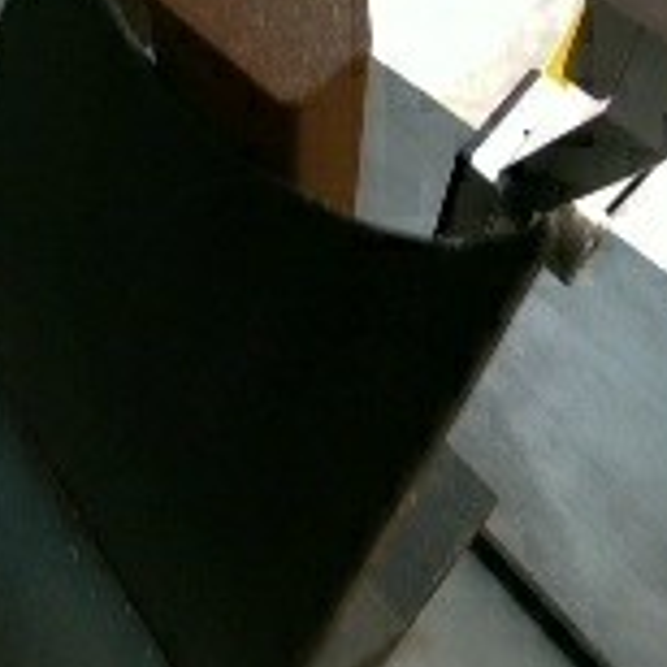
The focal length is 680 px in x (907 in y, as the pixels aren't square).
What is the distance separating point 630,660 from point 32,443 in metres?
0.26

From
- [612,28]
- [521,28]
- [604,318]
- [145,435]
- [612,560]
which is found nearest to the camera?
[612,28]

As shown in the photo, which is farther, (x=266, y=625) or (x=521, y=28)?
(x=521, y=28)

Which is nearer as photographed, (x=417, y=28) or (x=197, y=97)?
(x=197, y=97)

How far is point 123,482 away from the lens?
11.7cm

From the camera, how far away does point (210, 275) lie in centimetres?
11.4

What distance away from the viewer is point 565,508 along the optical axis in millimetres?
326

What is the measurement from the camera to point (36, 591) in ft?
0.32

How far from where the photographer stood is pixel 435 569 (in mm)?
180

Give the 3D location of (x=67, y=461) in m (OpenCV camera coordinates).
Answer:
(-0.050, 0.018, 0.122)

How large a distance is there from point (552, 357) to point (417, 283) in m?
0.29

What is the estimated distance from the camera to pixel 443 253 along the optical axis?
0.10 meters

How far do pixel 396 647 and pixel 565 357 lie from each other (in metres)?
0.23

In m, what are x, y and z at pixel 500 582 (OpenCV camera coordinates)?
(0.071, 0.081, 0.311)

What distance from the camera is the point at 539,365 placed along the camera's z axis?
369 millimetres

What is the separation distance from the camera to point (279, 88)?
0.369 feet

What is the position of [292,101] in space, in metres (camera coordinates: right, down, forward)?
(-0.007, -0.029, 0.111)

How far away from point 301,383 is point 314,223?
0.063ft

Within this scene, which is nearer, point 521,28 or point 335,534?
point 335,534

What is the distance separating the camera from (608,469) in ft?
1.12

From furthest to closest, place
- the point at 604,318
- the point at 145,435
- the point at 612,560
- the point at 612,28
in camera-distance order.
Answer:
the point at 604,318 → the point at 612,560 → the point at 145,435 → the point at 612,28

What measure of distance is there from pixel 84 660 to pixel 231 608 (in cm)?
2.3

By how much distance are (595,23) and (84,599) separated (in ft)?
0.32
